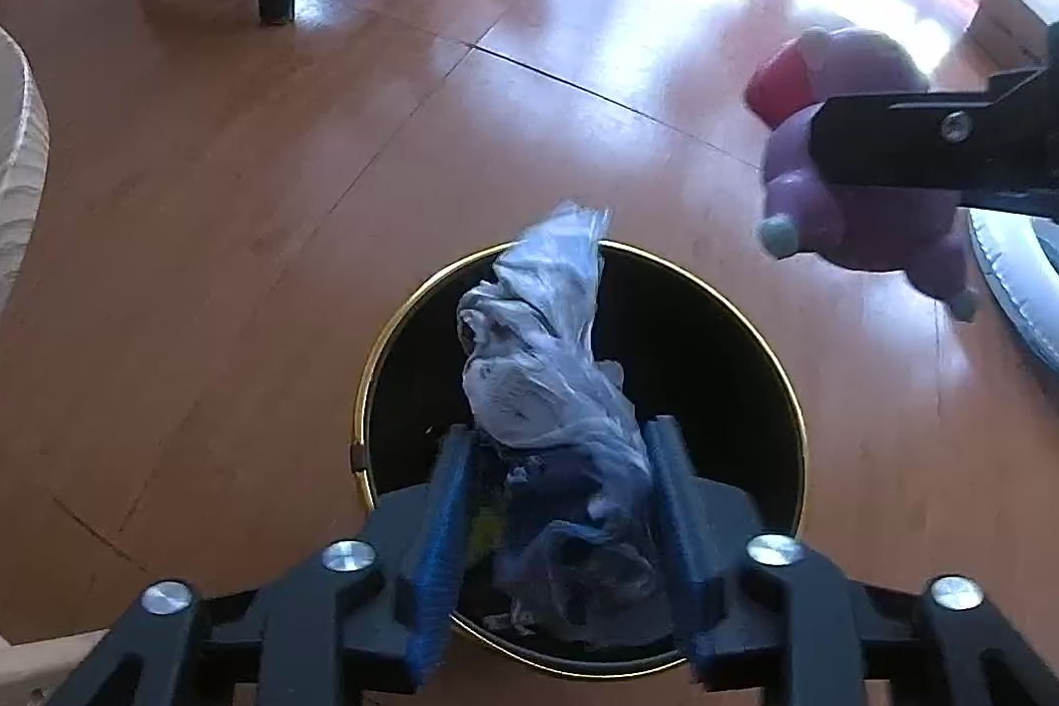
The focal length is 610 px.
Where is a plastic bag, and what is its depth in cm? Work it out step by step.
Pixel: (579, 560)
Edge pixels: (495, 441), (635, 419)
Apparent size = √((635 - 495)² + (441 - 419)²) = 142 px
Real size ≈ 2.7 cm
Distance = focal length · real size / apparent size = 610 · 2.7 / 142 = 11.6 cm
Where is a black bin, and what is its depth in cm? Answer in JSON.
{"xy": [695, 361], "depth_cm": 39.6}
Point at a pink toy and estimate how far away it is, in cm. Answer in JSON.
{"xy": [878, 231], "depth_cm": 12.6}
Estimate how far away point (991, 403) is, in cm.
74.1
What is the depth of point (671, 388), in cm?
42.4
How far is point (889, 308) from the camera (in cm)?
79.1
